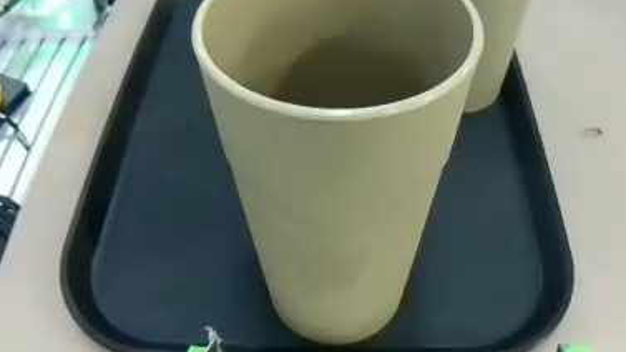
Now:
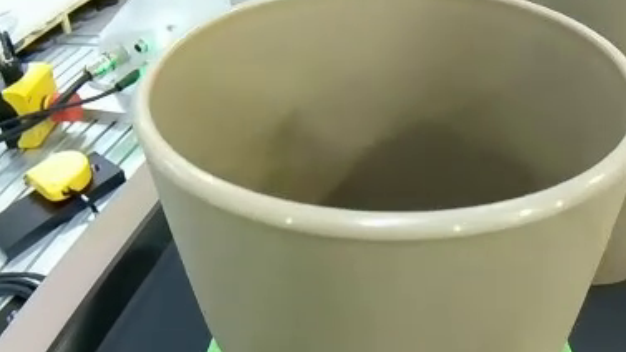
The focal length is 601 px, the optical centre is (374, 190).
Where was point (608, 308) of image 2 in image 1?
[476, 132]
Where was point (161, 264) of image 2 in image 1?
[133, 145]
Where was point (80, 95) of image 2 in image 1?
out of view
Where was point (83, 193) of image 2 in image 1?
out of view
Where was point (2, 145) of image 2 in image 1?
out of view
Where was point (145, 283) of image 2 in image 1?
[124, 162]
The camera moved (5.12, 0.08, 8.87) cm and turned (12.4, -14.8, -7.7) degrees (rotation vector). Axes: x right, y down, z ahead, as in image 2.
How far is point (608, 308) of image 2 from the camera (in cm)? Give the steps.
Match in image 1: (476, 132)
Lens distortion: too large to triangulate
Depth by eye: about 25.2 cm
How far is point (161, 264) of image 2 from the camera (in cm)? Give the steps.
Match in image 1: (133, 145)
Lens distortion: too large to triangulate
Depth by eye: about 28.4 cm
